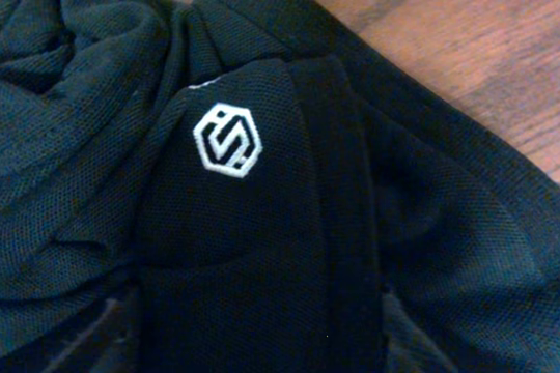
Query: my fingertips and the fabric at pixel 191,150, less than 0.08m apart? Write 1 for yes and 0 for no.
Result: 1
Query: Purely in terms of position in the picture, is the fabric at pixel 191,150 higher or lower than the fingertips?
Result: higher
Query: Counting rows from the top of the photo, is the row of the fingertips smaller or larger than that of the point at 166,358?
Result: smaller
